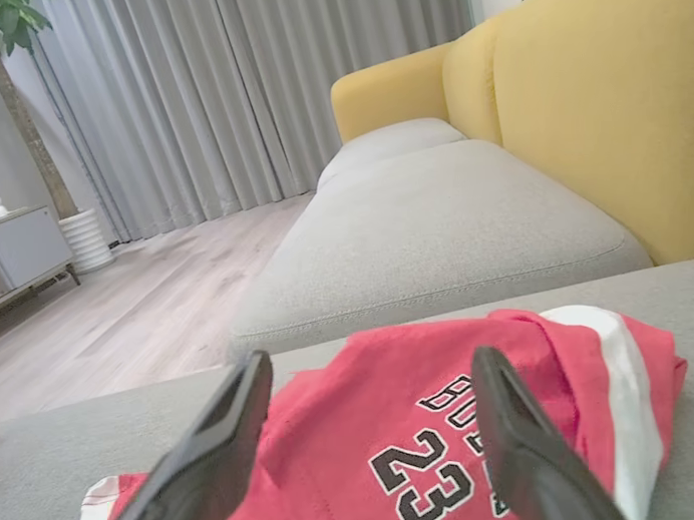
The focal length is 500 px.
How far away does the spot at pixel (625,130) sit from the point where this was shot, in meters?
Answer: 0.639 meters
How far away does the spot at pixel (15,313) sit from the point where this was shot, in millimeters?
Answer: 2789 millimeters
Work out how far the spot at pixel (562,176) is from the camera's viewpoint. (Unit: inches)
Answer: 36.8 inches
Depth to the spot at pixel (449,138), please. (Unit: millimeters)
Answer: 1779 millimeters
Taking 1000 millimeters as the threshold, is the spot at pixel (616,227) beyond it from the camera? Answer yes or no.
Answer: no
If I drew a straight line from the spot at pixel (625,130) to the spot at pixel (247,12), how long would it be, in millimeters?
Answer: 3363 millimeters
